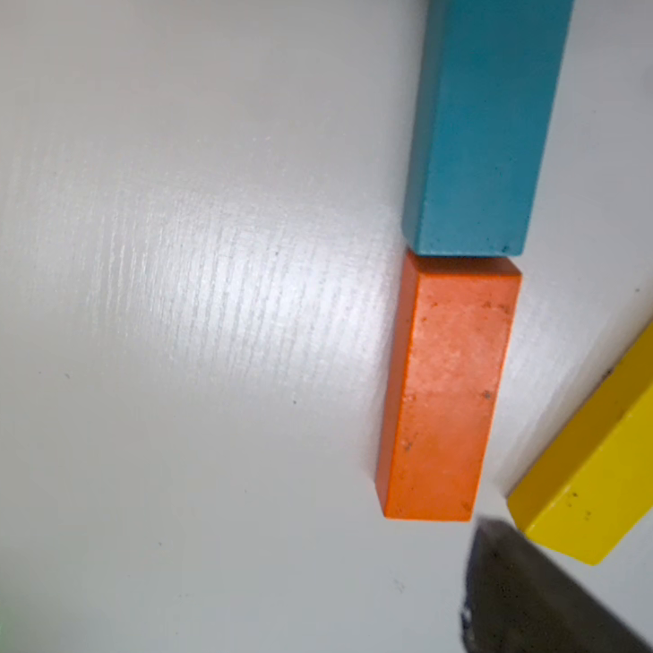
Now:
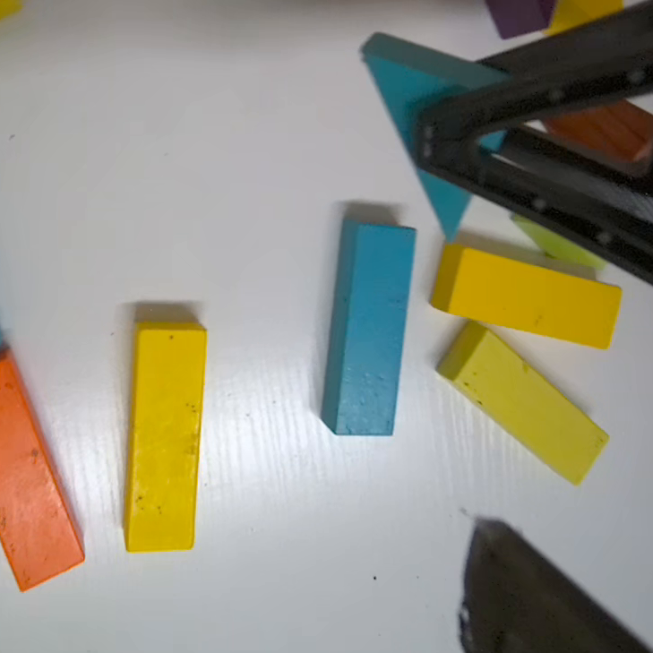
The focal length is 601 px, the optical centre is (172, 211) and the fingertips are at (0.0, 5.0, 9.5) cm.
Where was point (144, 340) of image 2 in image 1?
out of view
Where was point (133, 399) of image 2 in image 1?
[624, 380]
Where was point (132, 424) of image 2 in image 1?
[611, 408]
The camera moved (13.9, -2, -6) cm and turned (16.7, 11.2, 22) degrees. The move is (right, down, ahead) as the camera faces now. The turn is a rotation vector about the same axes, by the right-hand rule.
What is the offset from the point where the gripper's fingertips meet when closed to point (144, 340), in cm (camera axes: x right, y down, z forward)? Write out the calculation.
Match in image 1: out of view, so can't triangulate
Depth ≈ 24.8 cm
Right of the camera ≈ -1.1 cm
Down from the camera ≈ 5.0 cm
From the fingertips = (right, down, depth) − fingertips = (-1.1, 5.0, 24.8) − (0.0, 5.0, 9.5) = (-1.1, 0.0, 15.3) cm
Between the fingers? no
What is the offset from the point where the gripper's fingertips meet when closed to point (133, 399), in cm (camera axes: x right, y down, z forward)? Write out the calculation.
Match in image 1: (624, 380)
Lens distortion: small
Without the rotation = (624, 380) rotated by (-16.7, -11.2, -22) degrees = (550, 388)
Parallax in x = 550 − 133 = 417 px
Pixels from centre = 550 − 172 = 378 px
Depth = (focal length × move right − pixels from centre × move ahead) / parallax = (601 × 13.9 − 378 × (-6)) / 417 = (8353.9 − (-2268)) / 417 = 10621.9 / 417 = 25.5 cm
Right of the camera ≈ -1.7 cm
Down from the camera ≈ 7.4 cm
From the fingertips = (right, down, depth) − fingertips = (-1.7, 7.4, 25.5) − (0.0, 5.0, 9.5) = (-1.7, 2.4, 16.0) cm
Between the fingers? no
